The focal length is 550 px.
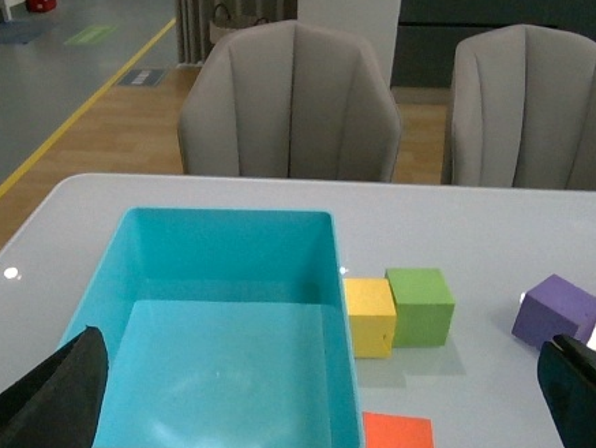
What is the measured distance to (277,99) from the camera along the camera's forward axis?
3.302 ft

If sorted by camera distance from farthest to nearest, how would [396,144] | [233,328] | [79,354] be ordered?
[396,144] → [233,328] → [79,354]

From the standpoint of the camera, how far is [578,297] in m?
0.579

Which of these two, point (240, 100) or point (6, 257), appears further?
point (240, 100)

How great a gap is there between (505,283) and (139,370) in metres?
0.460

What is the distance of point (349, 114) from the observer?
1.006 m

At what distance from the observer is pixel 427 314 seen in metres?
0.565

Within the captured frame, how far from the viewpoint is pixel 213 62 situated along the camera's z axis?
980 millimetres

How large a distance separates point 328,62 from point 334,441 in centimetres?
71.4

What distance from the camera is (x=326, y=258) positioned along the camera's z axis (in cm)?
60.4

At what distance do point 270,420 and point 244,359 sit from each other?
0.270 feet

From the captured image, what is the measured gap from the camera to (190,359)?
0.561m

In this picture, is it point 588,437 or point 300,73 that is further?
point 300,73

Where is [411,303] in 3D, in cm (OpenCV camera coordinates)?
(11.4, 8.1, 55.6)

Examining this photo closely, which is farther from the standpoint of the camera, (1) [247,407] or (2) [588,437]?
(1) [247,407]

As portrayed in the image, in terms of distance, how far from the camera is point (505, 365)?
0.580 metres

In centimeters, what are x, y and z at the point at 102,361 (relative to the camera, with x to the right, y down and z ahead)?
(-3.6, 2.5, 9.8)

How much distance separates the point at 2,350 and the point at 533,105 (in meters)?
0.958

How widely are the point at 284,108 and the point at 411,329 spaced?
1.848ft

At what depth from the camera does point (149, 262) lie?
65.4 centimetres

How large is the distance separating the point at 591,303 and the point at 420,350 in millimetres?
179

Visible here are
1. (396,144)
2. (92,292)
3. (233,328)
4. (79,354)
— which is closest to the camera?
(79,354)

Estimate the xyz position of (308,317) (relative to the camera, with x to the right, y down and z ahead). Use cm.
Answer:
(1.2, 10.7, 62.4)
